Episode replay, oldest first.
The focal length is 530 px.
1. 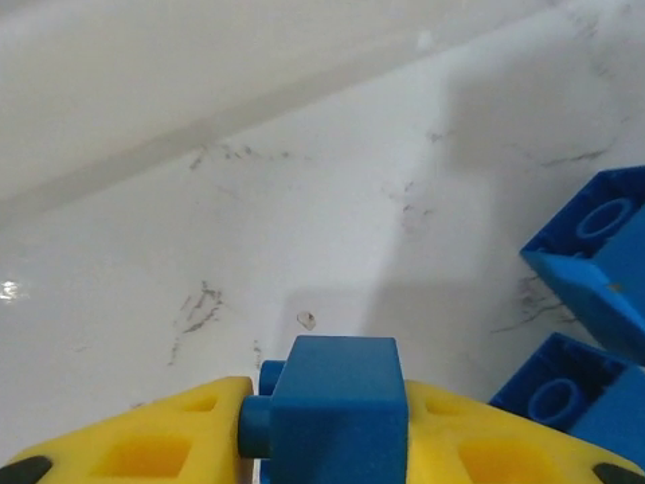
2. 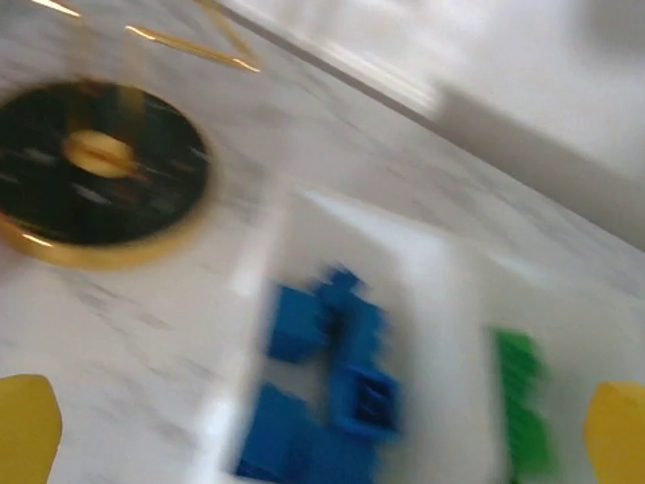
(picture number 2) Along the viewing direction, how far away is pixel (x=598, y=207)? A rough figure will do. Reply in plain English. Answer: Looks like 56 centimeters.
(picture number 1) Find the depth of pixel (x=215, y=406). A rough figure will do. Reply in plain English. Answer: Approximately 8 centimeters.
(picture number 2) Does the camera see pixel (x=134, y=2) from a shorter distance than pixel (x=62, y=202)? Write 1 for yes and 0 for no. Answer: 0
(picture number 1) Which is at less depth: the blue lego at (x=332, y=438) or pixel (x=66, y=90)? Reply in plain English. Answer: The blue lego at (x=332, y=438), it seems.
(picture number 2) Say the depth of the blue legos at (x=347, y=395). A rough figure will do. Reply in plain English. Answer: Somewhere near 28 centimeters.
